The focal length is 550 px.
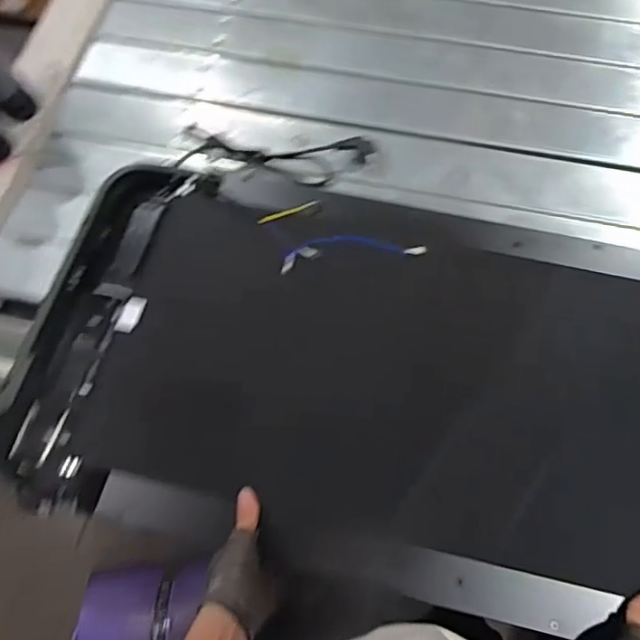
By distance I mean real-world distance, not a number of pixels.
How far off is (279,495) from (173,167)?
50.8 centimetres

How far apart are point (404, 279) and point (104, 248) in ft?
1.454

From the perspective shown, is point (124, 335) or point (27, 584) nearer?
point (124, 335)

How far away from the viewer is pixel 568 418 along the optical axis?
672mm

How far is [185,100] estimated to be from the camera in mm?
987

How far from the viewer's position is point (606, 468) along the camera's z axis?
2.156 ft

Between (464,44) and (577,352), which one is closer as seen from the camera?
(577,352)

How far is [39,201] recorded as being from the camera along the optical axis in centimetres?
94.8

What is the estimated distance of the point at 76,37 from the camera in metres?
1.043

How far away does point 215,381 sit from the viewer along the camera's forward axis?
29.19 inches

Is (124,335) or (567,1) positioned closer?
(124,335)

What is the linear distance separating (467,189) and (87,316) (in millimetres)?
596

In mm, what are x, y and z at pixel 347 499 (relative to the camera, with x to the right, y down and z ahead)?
(41, 236, 744)

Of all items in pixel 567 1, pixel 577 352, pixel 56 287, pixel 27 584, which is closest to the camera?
pixel 577 352

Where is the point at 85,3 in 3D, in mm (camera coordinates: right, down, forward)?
(-427, -591, 1065)

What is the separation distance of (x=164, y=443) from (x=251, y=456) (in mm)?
107

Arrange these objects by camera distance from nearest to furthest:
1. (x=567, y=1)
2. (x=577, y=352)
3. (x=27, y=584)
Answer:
(x=577, y=352)
(x=567, y=1)
(x=27, y=584)

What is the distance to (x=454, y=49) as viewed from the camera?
1000 mm

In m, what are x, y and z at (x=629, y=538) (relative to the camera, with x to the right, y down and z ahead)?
(0.382, 0.268, 0.639)

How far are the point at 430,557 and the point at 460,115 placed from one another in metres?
0.677

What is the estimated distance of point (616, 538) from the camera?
25.20 inches

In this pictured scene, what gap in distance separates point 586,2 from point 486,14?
186mm

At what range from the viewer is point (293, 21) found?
39.63 inches
